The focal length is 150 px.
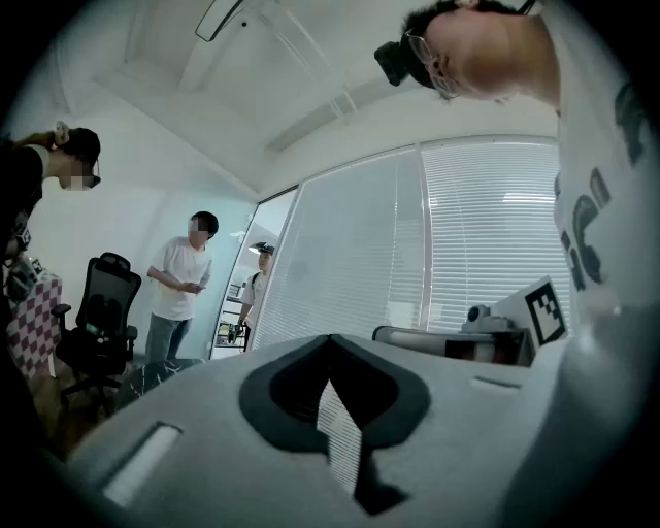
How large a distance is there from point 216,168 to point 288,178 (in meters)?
0.93

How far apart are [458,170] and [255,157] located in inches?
94.20

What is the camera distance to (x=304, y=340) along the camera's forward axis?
3.78 inches

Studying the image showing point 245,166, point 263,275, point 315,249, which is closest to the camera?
point 315,249

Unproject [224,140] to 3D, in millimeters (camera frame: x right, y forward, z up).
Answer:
(-1361, 1472, 1575)

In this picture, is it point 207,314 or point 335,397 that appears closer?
point 335,397

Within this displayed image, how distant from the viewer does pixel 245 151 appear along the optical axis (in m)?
1.74

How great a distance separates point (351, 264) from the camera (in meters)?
0.87

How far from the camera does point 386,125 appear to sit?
3.599 feet

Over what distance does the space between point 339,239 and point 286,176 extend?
1.27 metres

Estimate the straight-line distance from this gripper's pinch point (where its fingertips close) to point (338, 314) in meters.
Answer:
0.73

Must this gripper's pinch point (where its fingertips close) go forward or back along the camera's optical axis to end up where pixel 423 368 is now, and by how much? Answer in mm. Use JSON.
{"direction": "back", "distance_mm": 53}

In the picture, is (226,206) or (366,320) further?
(226,206)

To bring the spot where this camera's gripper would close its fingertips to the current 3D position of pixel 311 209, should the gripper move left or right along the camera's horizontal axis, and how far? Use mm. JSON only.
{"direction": "left", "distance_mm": 155}

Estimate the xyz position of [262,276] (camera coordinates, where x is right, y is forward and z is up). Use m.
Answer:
(-0.578, 1.272, -0.124)

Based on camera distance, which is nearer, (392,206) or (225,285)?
(392,206)

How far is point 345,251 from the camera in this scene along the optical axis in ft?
3.02

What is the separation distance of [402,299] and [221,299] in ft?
6.51

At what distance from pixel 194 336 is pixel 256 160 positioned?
2.47 meters

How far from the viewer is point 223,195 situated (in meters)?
1.59

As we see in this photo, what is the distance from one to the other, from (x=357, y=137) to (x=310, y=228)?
40.51 inches

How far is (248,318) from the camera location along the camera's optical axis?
1200 millimetres

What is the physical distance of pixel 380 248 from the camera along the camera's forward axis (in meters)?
0.81

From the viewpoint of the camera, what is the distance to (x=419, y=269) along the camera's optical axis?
0.66 m

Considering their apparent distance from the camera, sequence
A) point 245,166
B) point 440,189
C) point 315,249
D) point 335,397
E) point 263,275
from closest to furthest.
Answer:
point 335,397
point 440,189
point 315,249
point 263,275
point 245,166

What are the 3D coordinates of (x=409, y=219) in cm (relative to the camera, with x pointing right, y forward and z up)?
(42.8, 76.4, 23.2)

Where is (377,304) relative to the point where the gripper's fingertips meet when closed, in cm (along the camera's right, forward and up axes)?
(22.3, 60.7, -15.0)
